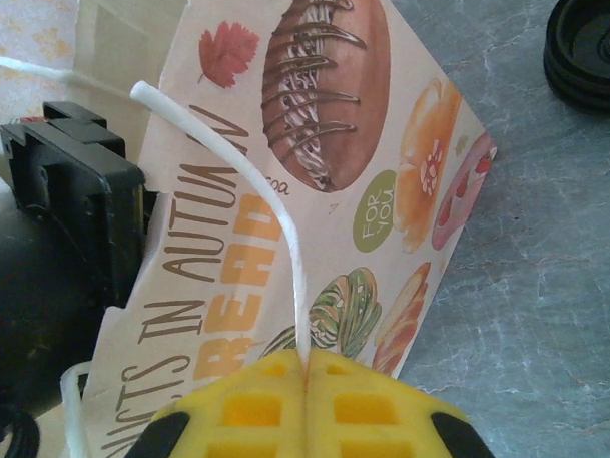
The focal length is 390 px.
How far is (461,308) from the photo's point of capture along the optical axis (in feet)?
0.981

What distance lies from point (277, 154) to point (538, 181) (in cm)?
23.4

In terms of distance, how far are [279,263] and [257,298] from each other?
14 millimetres

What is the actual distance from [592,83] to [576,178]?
0.065 m

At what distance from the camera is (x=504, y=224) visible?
28.8 centimetres

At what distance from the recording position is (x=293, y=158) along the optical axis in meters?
0.131

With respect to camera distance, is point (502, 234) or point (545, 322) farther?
point (502, 234)

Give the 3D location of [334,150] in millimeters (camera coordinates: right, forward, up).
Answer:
(11, 144, 29)

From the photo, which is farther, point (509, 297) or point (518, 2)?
point (518, 2)

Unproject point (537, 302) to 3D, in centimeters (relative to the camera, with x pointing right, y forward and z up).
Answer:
(16.2, 26.9, -5.1)

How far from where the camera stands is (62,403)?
0.109 meters

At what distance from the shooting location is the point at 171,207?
10.1 centimetres

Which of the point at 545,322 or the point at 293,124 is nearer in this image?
the point at 293,124

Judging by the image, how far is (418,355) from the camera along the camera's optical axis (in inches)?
12.37

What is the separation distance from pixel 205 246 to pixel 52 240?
0.127ft

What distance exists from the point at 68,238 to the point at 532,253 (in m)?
0.283

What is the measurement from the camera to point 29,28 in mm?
632

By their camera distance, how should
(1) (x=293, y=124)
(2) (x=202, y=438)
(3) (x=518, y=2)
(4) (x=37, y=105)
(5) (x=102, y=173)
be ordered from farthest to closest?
(4) (x=37, y=105) > (3) (x=518, y=2) > (1) (x=293, y=124) > (5) (x=102, y=173) > (2) (x=202, y=438)

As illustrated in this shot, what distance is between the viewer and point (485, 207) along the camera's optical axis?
29.8 cm

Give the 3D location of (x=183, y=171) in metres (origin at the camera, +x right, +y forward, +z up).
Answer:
(-0.031, 0.101, 0.015)

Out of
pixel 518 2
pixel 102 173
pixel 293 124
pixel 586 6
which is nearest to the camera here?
pixel 102 173

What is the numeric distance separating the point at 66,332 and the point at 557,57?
0.955 ft

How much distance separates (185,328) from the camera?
0.117 m
